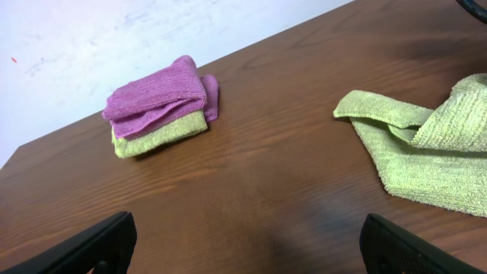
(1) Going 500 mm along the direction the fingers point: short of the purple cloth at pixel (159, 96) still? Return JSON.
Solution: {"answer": false}
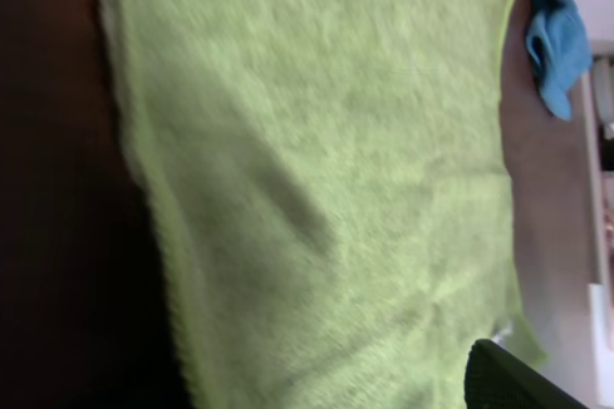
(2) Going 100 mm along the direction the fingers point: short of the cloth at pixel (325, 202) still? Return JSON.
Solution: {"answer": false}
